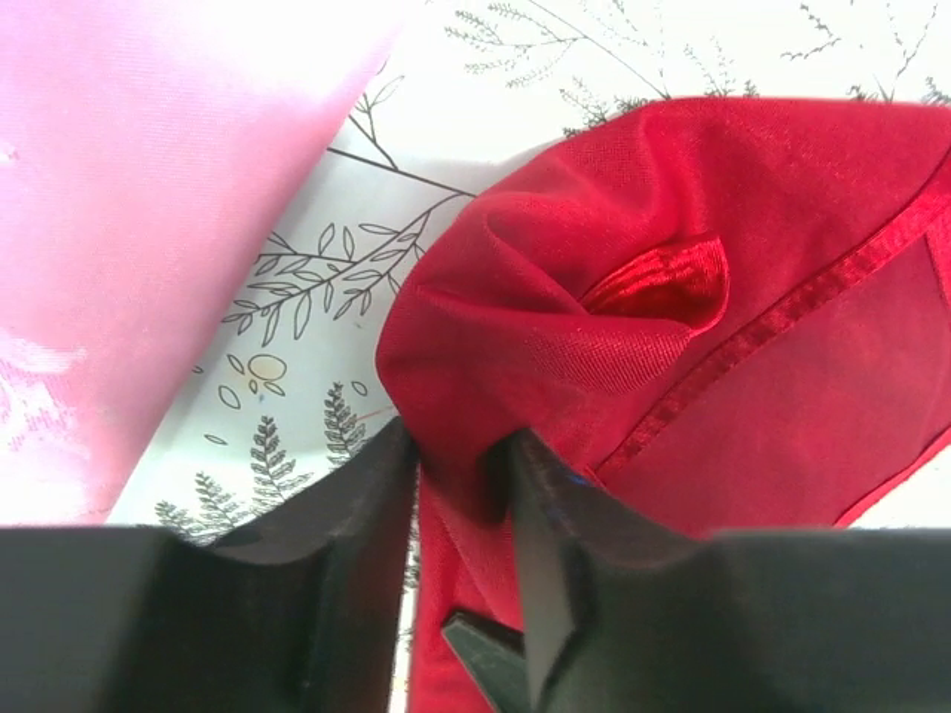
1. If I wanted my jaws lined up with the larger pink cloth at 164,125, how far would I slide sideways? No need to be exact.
Probably 47 mm to the left.
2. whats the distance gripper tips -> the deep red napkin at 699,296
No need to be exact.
Around 68 mm, I'd say.
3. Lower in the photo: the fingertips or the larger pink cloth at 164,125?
In the photo, the fingertips appear lower than the larger pink cloth at 164,125.
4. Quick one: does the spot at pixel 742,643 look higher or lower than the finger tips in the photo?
In the photo, the spot at pixel 742,643 appears lower than the finger tips.
